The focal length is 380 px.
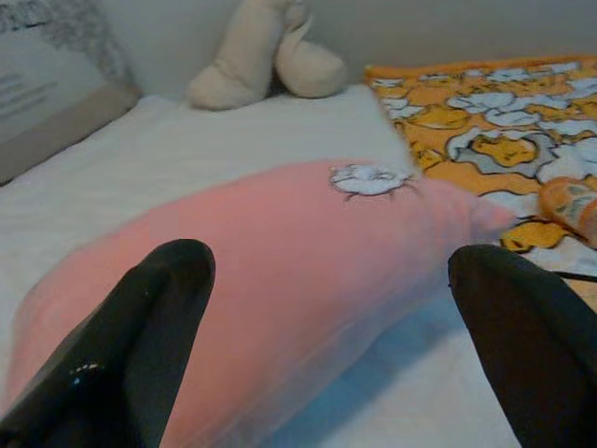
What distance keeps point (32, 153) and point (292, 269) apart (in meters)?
0.843

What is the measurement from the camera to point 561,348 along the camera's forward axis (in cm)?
6.2

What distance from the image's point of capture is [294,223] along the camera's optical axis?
293 millimetres

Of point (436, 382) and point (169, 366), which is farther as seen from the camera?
point (436, 382)

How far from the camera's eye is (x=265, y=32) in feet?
3.381

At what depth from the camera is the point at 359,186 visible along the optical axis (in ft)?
1.066

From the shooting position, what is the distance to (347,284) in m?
0.272

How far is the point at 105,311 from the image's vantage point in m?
0.066

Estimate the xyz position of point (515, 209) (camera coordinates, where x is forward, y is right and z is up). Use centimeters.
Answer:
(50.9, 28.9, 2.0)

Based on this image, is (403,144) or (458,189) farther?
(403,144)

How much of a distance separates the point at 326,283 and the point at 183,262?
0.189m

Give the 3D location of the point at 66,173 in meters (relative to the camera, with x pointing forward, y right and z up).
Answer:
(0.793, -0.490, 0.108)

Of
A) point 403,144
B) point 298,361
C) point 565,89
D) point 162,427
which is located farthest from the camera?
point 565,89

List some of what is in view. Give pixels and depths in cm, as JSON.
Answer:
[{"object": "cream stuffed toy", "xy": [260, 57], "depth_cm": 106.1}]

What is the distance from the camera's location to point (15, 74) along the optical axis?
2.749 ft

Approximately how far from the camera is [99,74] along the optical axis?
108.7cm

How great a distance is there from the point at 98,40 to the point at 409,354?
1.231 meters

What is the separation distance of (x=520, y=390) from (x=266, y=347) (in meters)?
0.180
